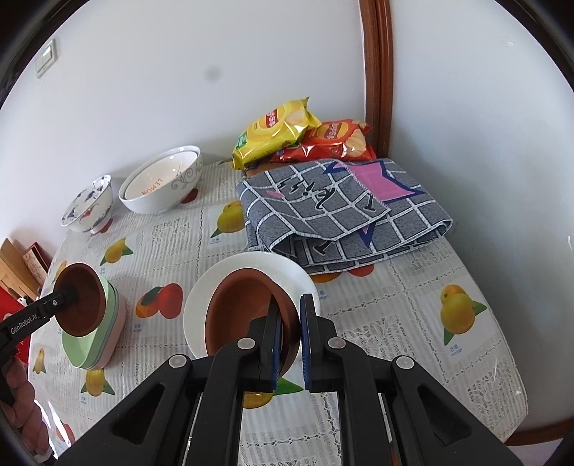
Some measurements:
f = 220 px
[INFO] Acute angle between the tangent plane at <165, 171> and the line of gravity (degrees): 38
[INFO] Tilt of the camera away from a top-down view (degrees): 44
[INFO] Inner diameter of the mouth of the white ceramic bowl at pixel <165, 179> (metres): 0.189
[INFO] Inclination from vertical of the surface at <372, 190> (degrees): 77
